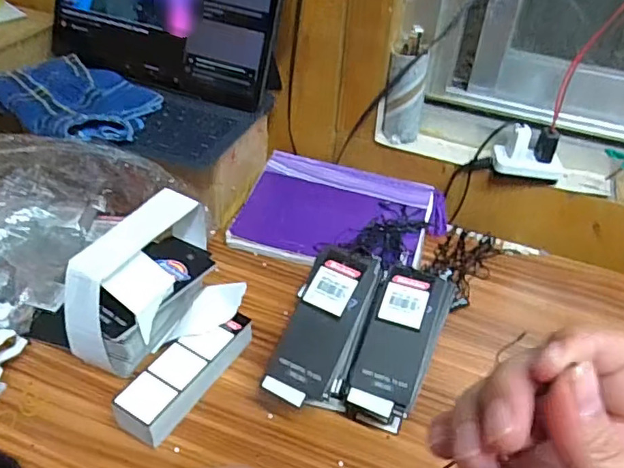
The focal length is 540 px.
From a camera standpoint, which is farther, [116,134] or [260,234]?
[260,234]

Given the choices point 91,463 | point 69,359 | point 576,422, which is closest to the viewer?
point 576,422

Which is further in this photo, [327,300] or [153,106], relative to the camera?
[153,106]

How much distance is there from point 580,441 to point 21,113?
21.54 inches

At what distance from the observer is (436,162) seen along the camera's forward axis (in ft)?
2.05

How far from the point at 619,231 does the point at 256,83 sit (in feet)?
1.39

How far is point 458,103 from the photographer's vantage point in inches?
25.09

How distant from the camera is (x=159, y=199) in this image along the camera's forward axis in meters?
0.47

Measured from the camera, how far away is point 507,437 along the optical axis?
0.15 m

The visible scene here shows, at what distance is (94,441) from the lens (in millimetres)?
416

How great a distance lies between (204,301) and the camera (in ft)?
1.50

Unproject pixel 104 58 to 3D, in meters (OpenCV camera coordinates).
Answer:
(-0.294, -0.249, 0.779)

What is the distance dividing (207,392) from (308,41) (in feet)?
1.25

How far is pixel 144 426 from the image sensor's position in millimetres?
387

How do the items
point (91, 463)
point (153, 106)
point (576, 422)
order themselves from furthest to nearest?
point (153, 106) > point (91, 463) > point (576, 422)

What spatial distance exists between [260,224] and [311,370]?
229 millimetres

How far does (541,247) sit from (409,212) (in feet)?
0.53

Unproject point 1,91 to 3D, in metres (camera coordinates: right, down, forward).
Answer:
(-0.315, -0.144, 0.559)

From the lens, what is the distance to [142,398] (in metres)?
0.40

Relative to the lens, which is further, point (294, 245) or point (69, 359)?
point (294, 245)

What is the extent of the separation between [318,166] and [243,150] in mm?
109

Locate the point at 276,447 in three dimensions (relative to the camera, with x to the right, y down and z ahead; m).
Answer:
(-0.027, 0.161, 0.411)

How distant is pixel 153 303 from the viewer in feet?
1.40
